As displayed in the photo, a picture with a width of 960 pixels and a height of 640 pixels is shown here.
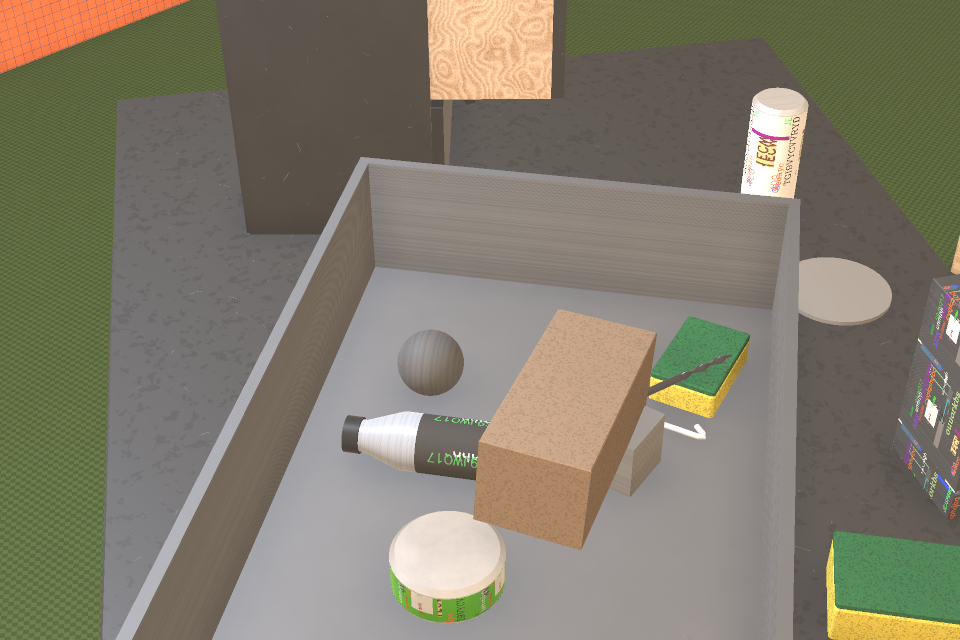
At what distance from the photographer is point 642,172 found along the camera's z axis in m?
1.463

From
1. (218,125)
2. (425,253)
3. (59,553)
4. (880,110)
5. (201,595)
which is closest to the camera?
(201,595)

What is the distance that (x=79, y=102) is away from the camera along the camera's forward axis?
3487mm

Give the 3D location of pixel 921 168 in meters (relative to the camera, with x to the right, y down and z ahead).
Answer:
(1.038, -0.356, 3.202)

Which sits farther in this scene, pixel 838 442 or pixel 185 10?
pixel 185 10

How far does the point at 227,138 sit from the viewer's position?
5.008 feet

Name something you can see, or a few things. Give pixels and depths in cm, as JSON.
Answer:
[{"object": "bottle", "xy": [418, 442], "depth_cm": 106.7}, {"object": "sponge", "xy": [695, 352], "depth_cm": 116.7}]

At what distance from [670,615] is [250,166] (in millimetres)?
617

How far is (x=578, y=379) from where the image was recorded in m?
0.994

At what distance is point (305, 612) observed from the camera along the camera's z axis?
38.78 inches

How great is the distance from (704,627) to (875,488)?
210mm

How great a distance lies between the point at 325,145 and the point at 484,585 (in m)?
0.520

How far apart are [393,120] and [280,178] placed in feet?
0.429

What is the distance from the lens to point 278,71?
1.262 metres

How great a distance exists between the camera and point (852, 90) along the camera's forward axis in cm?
350.6

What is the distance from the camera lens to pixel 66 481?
2.399 metres

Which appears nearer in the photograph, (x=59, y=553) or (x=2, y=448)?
(x=59, y=553)

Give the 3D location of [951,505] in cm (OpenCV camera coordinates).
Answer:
(36.2, 14.3, 104.6)
